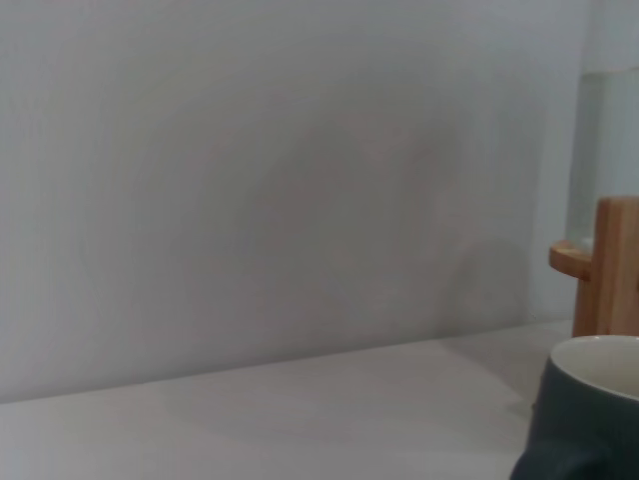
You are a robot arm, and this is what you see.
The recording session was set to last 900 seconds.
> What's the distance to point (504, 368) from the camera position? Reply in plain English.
47.3 centimetres from the camera.
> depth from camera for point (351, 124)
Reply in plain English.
46.8 centimetres or so.
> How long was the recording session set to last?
900 seconds
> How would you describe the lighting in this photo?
The lighting is dim and soft, with faint shadows on the wall.
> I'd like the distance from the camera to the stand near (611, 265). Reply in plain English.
Roughly 32.2 centimetres.
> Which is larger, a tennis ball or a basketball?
A basketball is larger than a tennis ball.
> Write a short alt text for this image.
A dark mug and part of a wooden object at the right edge of a white surface, against a plain pale wall.
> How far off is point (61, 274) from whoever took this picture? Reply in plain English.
Looks like 39.6 centimetres.
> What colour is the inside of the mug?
The inside of the mug is white or cream.
